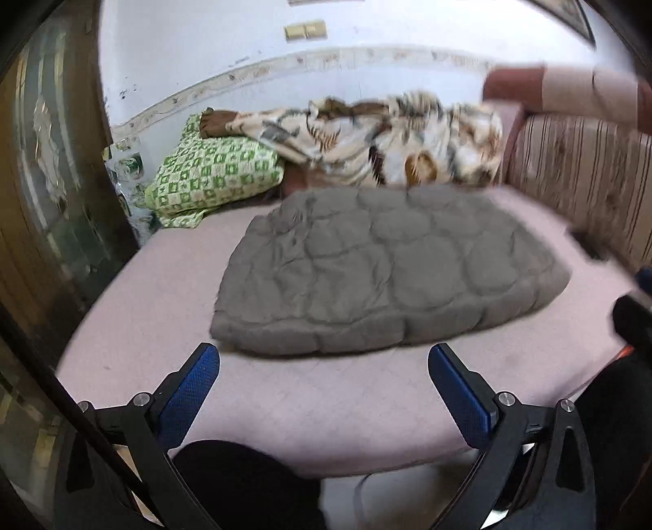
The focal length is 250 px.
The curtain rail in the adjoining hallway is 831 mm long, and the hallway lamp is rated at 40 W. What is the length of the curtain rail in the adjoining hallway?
831 mm
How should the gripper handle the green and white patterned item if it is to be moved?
It should be grasped gently by an edge or corner and lifted slowly, as it is made of soft fabric.
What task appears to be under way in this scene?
A padded grey textile appears to be in the process of being folded or arranged on a bed.
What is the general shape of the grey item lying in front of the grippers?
It is roughly rectangular with softly rounded corners.
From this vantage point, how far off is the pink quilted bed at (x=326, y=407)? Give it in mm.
248 millimetres
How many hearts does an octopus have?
An octopus has three hearts.
